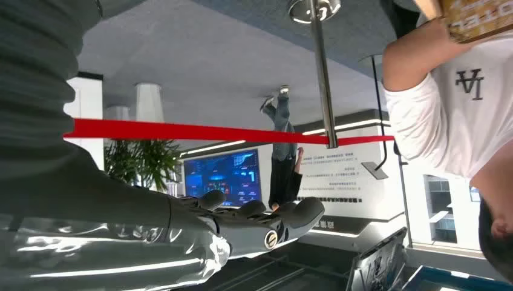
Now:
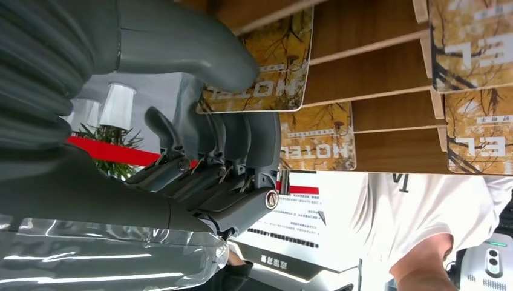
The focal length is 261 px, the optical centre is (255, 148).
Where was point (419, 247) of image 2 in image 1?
[501, 152]
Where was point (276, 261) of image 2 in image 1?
[322, 223]
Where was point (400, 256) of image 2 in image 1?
[482, 163]
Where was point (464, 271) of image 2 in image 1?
out of view
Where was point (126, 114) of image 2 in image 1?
[157, 111]
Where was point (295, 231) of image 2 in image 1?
[335, 191]
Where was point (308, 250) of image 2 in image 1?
[352, 206]
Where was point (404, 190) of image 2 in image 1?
[477, 97]
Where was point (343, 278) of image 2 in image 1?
[393, 225]
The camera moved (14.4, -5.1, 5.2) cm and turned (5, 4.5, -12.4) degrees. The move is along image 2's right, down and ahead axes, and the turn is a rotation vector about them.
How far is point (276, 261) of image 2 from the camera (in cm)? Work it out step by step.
Same point in image 1: (322, 223)
Lens distortion: small
Without the rotation = (322, 223) rotated by (-5, -4.5, 12.4) degrees = (282, 258)
Parallax in x = 282 - 276 = 6 px, too small to triangulate
Estimated depth ≈ 498.1 cm
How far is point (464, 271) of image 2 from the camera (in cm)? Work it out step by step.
Same point in image 1: out of view, so can't triangulate
Estimated depth ≈ 141.3 cm
